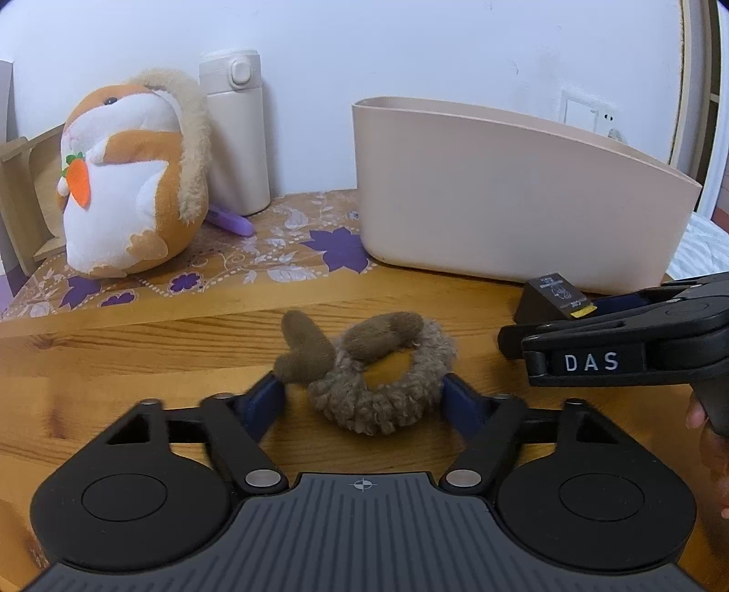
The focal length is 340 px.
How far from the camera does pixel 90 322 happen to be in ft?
0.65

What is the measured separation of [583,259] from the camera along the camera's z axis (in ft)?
0.69

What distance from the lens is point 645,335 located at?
3.45 inches

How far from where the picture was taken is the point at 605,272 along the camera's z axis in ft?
0.70

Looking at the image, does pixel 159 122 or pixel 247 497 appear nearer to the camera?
pixel 247 497

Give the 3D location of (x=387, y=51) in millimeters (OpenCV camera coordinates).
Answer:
(28, -288, 320)

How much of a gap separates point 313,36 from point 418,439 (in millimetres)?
395

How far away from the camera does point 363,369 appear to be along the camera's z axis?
0.16 m

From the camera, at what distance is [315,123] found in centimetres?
35.9

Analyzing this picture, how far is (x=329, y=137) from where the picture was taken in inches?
14.66

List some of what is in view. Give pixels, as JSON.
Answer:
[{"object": "fuzzy ring", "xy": [381, 387]}]

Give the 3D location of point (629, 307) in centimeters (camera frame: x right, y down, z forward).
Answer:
(15.9, 0.5, 15.8)

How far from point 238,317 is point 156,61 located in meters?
0.33

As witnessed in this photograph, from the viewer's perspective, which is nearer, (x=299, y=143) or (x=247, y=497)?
(x=247, y=497)

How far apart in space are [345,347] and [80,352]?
18.8 cm

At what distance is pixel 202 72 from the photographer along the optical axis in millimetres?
247

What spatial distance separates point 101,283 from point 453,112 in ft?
1.30

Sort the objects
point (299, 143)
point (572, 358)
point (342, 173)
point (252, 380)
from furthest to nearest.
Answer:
point (342, 173), point (299, 143), point (252, 380), point (572, 358)
